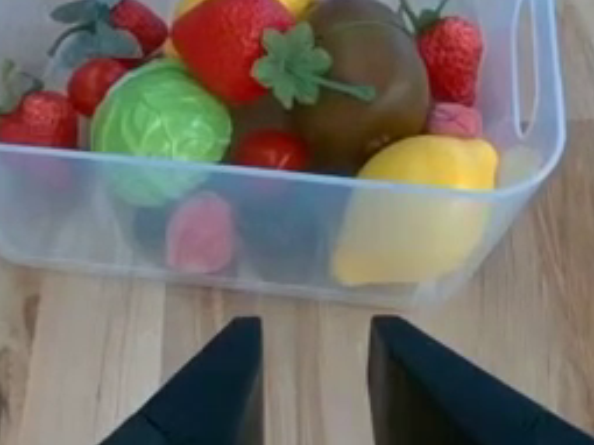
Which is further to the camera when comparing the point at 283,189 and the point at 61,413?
the point at 61,413

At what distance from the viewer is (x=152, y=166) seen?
0.204 metres

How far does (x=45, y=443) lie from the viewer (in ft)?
0.770

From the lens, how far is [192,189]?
0.212 meters

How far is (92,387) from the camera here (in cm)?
24.5

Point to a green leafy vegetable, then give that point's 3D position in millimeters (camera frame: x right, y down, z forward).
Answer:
[159, 115], at (-46, -35, 248)

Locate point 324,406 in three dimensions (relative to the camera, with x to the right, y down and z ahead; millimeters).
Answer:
(8, 59, 244)

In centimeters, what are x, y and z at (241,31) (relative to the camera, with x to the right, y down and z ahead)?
(-2.0, -6.5, 26.0)

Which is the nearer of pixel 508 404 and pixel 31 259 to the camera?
pixel 508 404

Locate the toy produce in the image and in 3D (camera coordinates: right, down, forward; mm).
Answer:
(241, 80), at (-20, -49, 261)

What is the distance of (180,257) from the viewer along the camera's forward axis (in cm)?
24.8

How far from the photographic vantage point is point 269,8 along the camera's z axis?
0.264 m

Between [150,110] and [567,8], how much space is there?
199 millimetres

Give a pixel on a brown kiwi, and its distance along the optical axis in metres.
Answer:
[371,40], 0.263 metres

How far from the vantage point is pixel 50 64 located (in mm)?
321

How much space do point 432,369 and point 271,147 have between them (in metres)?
0.182

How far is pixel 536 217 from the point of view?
11.10 inches

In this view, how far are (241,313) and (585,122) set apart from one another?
15.8cm

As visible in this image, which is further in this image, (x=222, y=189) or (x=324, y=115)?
(x=324, y=115)

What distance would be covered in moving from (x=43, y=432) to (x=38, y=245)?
6.1cm
